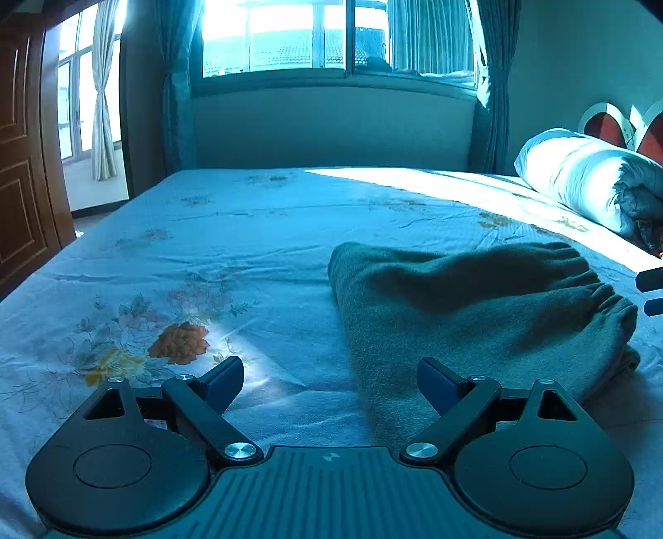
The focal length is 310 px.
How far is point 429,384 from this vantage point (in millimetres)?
126

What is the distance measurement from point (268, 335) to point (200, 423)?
21.1 centimetres

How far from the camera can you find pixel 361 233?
0.487m

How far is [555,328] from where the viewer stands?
0.772 ft

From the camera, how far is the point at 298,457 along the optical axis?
0.060 m

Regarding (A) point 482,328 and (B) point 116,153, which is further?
(B) point 116,153

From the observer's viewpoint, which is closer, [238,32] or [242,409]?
[242,409]

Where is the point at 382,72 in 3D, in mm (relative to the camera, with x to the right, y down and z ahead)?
(278, -1182, 1382)

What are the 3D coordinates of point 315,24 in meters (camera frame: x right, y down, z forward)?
(-0.089, -1.509, 1.290)

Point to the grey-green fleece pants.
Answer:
(468, 314)

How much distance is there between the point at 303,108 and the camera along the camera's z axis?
4.407 feet

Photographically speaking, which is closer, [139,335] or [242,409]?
[242,409]

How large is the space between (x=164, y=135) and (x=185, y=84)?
0.288 metres

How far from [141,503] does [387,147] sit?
1655mm

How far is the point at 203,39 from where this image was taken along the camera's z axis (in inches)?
47.50

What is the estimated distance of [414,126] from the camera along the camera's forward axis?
4.724ft

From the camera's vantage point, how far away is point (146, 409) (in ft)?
0.269

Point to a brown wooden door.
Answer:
[20,165]

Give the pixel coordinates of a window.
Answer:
(331,37)

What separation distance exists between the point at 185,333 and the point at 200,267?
13.7 centimetres

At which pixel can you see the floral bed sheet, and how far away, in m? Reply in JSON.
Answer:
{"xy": [248, 257], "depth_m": 0.415}
